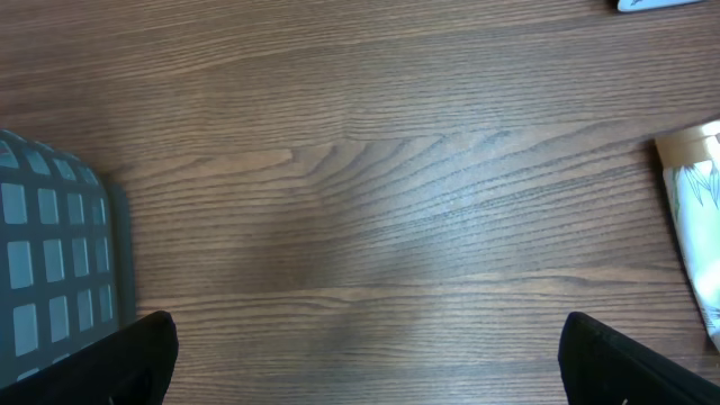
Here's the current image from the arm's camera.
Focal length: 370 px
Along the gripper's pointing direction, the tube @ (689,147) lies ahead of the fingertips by 0.195 metres.
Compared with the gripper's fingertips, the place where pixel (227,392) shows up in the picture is lower.
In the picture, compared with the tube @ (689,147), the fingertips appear lower.
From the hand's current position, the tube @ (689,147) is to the right.
